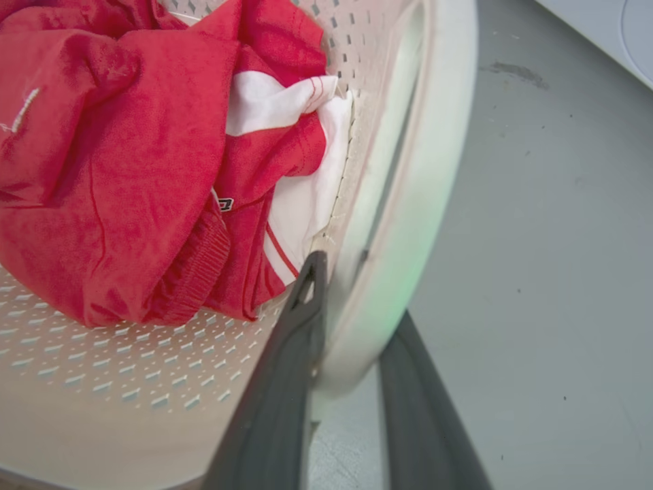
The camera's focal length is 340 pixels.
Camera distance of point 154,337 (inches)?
8.2 in
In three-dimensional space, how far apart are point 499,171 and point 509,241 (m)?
0.070 m
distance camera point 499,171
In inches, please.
12.7 in
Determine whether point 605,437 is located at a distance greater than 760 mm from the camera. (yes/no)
no
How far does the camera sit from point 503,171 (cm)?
32.3 cm
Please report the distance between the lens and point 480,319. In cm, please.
32.6 cm
